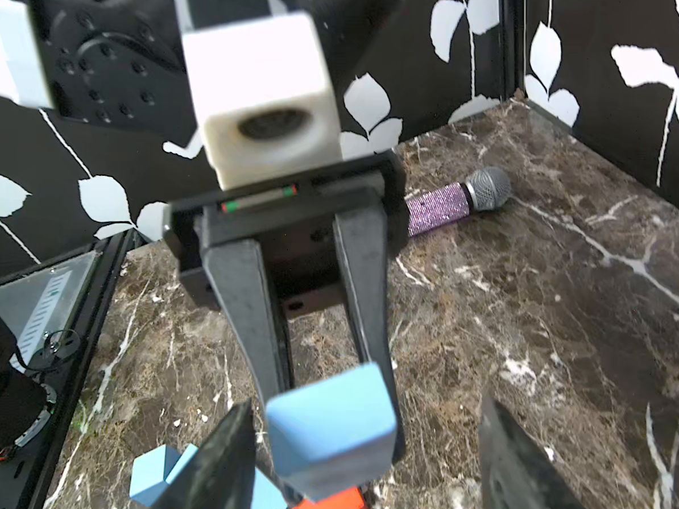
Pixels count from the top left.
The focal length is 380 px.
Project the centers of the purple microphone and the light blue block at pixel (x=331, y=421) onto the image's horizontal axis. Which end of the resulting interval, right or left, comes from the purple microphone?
Right

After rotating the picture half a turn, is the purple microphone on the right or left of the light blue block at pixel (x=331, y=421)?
Left

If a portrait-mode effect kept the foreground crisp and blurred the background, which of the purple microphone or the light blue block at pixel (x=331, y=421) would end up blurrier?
The purple microphone

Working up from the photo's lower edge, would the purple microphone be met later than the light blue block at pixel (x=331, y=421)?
Yes

